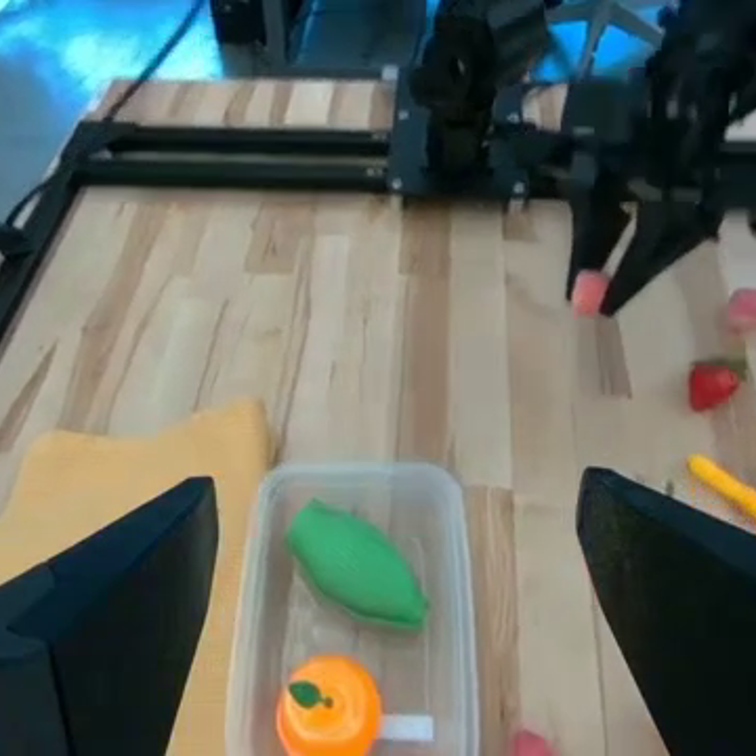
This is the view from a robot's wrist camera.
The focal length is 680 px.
To shift the view from the strawberry at (719, 374) toward the orange fruit at (328, 715), should the camera pan left or right? left
To push the strawberry at (719, 374) closer to the orange fruit at (328, 715), which way in the camera image should the gripper shove it, left or right? left
